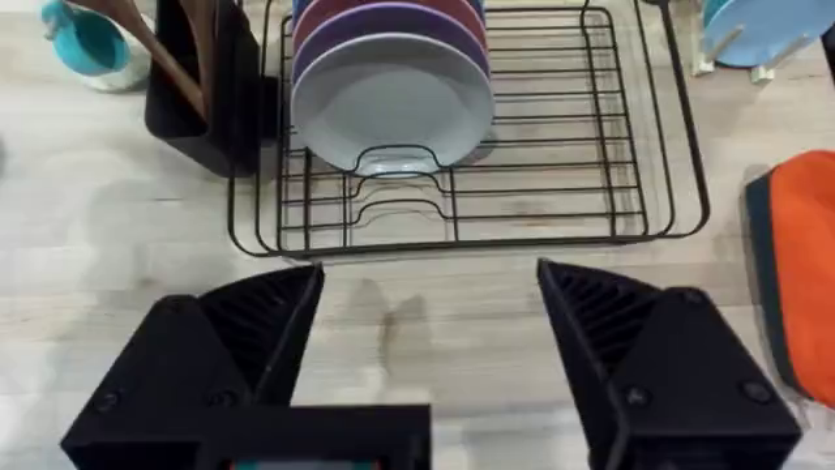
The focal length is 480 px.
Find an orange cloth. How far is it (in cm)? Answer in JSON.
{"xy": [796, 273], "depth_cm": 42.6}
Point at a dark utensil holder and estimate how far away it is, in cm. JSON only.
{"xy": [209, 90], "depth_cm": 39.5}
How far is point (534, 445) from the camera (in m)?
0.434
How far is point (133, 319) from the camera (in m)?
0.455
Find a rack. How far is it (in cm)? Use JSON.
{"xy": [548, 196], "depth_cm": 49.2}
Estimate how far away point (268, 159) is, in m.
0.496
